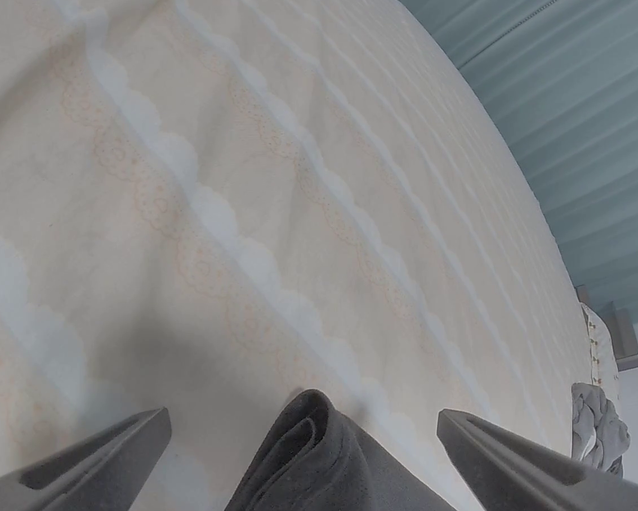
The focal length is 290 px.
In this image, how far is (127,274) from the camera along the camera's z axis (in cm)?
8.5

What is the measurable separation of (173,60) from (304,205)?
106 millimetres

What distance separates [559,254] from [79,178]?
4.533 ft

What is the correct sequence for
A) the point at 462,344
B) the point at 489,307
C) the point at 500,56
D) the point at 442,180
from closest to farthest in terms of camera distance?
the point at 462,344 < the point at 489,307 < the point at 442,180 < the point at 500,56

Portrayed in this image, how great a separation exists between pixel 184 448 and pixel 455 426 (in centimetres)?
8.9

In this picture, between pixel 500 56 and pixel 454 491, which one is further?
pixel 500 56

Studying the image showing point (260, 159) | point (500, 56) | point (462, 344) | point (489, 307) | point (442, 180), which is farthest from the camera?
point (500, 56)

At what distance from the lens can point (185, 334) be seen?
91mm

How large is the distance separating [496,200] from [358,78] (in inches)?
12.83

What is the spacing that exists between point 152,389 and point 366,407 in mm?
97

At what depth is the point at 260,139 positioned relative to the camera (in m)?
0.147

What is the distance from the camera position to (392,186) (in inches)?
8.62

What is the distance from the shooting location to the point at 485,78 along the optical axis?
3.542 ft

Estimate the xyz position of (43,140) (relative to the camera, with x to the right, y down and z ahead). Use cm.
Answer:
(-10.0, -4.4, 7.7)

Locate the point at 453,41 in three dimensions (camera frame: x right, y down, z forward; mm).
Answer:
(592, -934, 1059)

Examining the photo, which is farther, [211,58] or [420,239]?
[420,239]

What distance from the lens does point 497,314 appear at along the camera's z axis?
0.279m

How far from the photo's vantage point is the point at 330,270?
14.6cm

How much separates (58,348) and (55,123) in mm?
84

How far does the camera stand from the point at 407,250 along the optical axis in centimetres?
20.0

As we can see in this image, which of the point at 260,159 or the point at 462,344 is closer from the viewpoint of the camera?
the point at 260,159

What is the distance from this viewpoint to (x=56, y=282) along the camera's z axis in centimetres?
6.9

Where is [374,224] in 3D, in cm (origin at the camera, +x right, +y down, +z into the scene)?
(3.5, -2.0, 18.5)
